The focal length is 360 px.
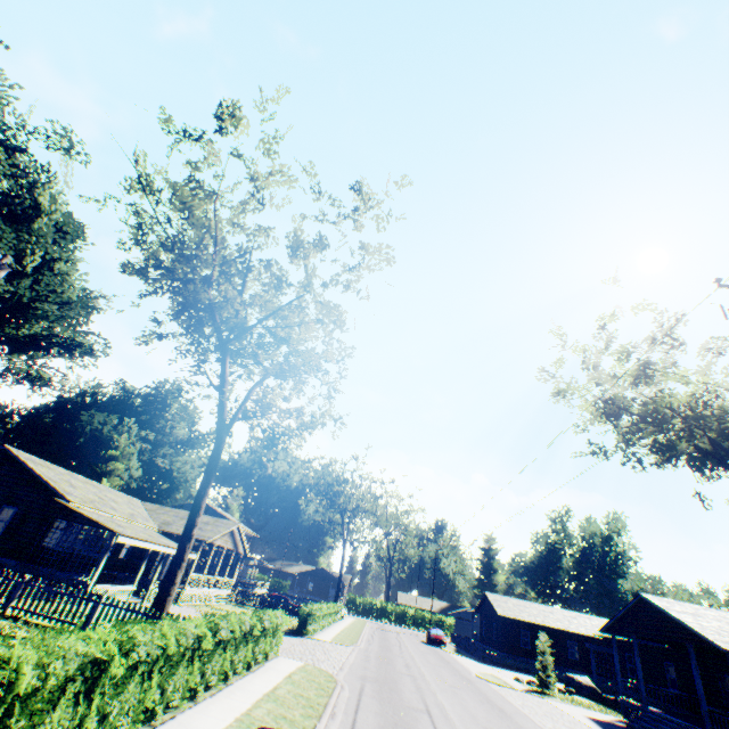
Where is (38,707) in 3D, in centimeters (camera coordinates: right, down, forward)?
(-442, 466, 494)

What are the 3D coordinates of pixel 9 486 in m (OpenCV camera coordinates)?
(-21.63, 7.46, 22.22)

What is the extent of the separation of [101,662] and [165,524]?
2826 cm

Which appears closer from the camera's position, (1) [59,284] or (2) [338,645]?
(2) [338,645]

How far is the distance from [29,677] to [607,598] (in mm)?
103312

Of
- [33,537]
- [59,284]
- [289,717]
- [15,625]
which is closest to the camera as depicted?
[289,717]

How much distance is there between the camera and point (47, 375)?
44969 mm

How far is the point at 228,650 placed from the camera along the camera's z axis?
11633mm

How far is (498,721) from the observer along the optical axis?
15133 mm

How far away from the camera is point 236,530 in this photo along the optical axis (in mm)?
35406

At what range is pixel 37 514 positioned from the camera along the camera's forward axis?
21297mm

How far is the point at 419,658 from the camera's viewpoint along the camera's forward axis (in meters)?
28.5

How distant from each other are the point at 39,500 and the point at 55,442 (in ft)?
130

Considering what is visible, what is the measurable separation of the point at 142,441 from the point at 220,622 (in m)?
59.7

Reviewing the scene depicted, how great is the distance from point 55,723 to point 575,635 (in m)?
51.1

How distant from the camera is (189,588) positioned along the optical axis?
28219 millimetres

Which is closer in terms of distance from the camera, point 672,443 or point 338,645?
point 672,443

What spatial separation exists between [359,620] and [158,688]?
55232 mm

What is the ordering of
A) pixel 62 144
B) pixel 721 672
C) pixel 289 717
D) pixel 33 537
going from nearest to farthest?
pixel 289 717
pixel 33 537
pixel 721 672
pixel 62 144

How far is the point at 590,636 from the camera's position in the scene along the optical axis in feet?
129

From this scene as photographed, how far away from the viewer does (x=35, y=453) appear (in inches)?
2021

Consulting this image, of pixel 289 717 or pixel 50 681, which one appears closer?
pixel 50 681

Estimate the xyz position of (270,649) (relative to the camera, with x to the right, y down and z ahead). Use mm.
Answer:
(-4226, 12831, 16391)
